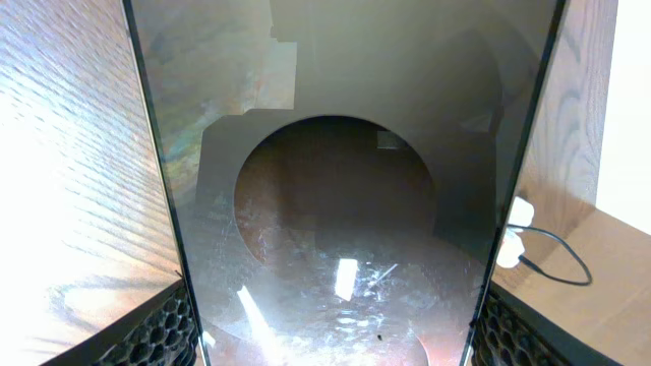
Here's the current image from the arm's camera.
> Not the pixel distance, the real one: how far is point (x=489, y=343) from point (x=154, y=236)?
Approximately 228mm
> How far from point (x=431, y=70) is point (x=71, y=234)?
Approximately 240mm
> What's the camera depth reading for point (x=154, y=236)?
Approximately 241mm
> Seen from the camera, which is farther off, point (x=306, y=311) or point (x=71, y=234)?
Point (x=71, y=234)
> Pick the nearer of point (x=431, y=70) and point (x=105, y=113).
Point (x=431, y=70)
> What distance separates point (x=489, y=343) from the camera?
Approximately 94mm
